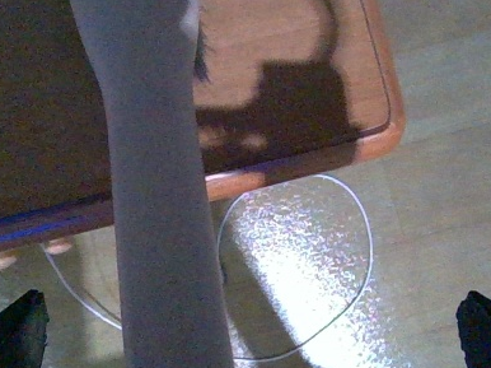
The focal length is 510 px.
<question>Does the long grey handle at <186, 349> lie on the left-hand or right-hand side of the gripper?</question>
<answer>Looks like left.</answer>
